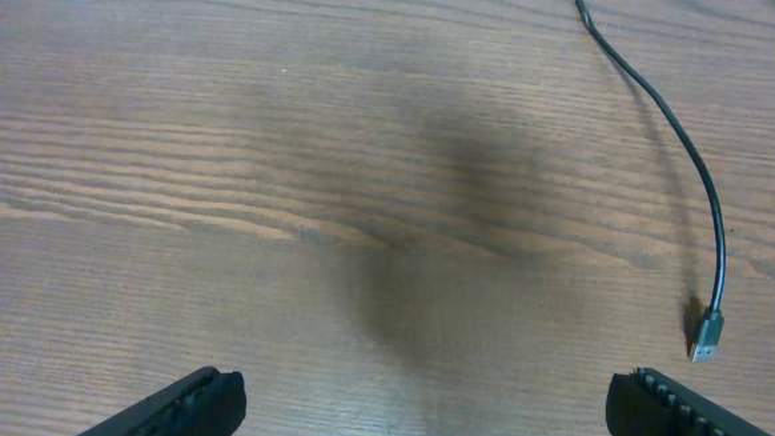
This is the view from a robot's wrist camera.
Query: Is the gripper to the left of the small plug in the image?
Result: yes
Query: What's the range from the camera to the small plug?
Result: 10 inches
